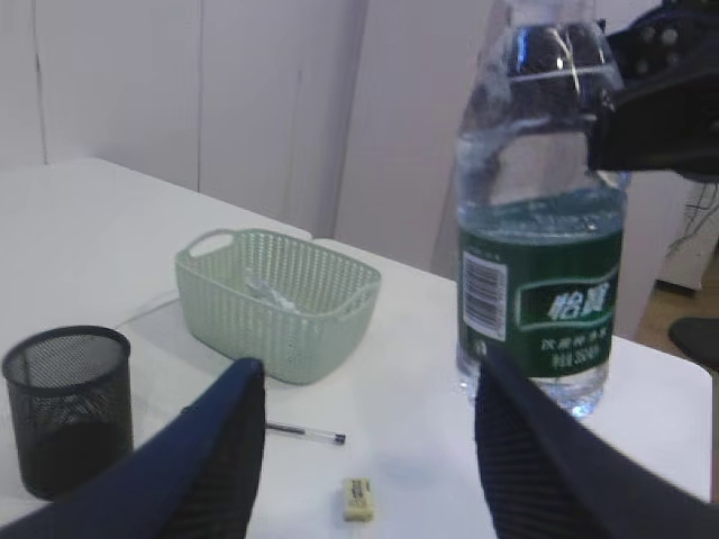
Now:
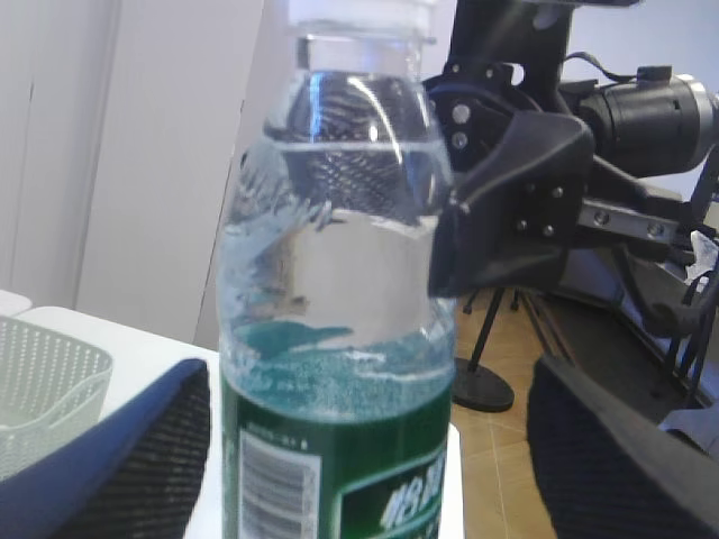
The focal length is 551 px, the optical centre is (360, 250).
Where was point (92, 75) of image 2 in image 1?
[347, 41]
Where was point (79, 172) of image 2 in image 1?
[336, 130]
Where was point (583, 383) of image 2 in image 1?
on the gripper
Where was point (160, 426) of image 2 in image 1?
on the gripper
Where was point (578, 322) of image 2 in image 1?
out of view
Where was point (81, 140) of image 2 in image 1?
[338, 102]
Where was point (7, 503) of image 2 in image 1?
on the gripper
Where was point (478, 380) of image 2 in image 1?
out of view
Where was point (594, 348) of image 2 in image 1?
out of view
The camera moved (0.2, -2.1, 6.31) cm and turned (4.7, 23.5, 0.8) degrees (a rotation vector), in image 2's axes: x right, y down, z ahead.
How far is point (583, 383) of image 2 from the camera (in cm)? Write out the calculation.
Same point in image 1: it moves with the camera, so can't triangulate
Depth ~ 10.3 cm
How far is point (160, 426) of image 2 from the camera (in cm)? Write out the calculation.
Same point in image 1: it moves with the camera, so can't triangulate
Depth ~ 9.3 cm
